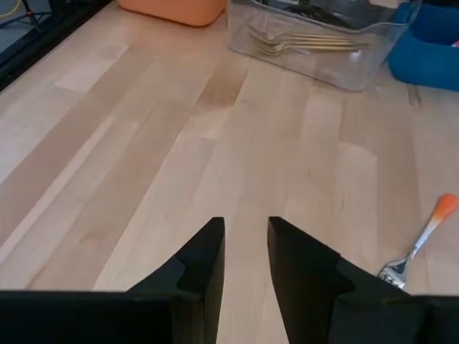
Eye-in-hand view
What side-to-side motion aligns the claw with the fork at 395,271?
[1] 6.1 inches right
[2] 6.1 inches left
1
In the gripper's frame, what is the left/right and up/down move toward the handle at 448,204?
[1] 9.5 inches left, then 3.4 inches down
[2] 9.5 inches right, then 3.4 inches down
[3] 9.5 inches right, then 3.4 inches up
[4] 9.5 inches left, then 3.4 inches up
2
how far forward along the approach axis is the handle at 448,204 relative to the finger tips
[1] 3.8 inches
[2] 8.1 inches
2
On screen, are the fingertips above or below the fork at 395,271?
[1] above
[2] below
1
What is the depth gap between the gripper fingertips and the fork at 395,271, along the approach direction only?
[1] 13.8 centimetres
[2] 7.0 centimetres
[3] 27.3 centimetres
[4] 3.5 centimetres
1
